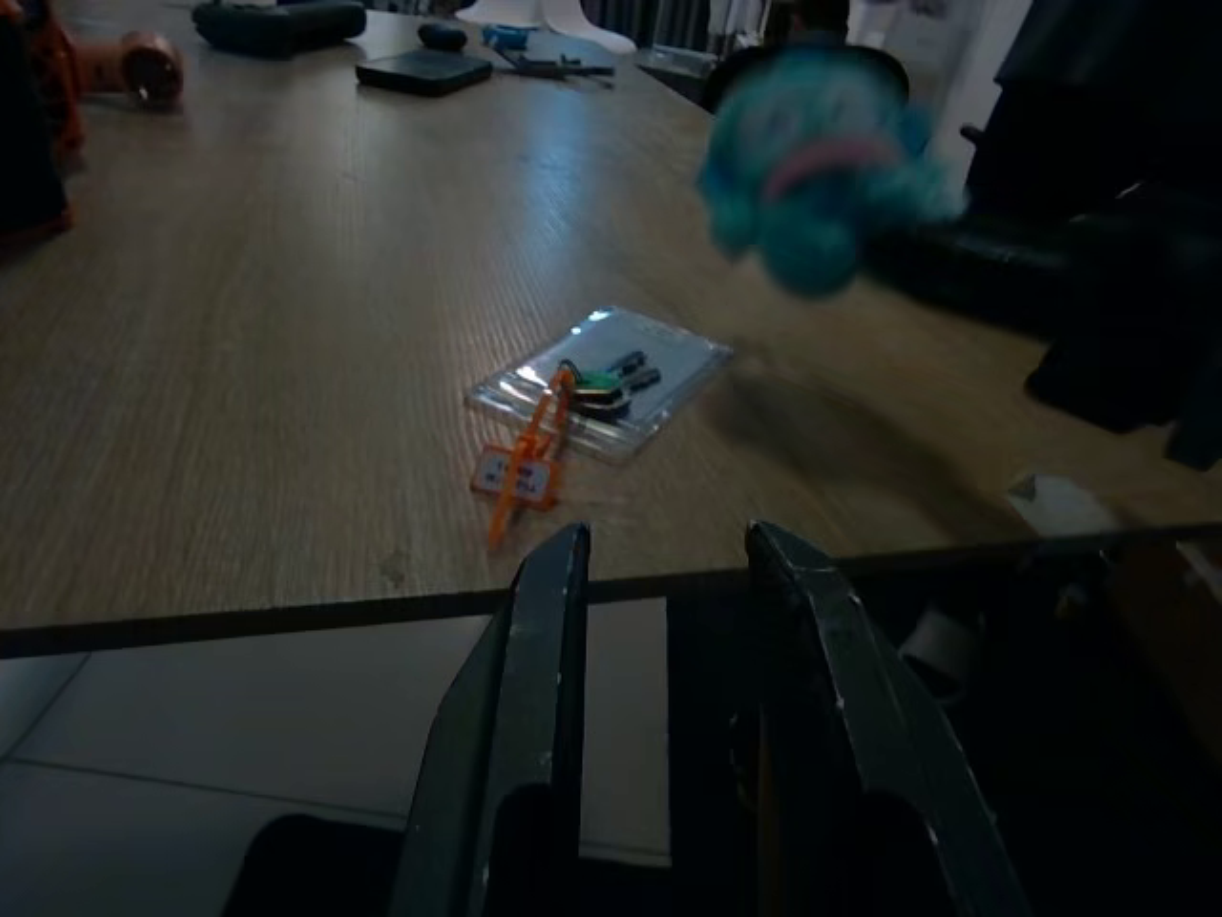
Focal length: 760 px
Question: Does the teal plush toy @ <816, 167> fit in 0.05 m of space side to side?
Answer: No.

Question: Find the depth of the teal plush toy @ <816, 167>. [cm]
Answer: About 25.3 cm.

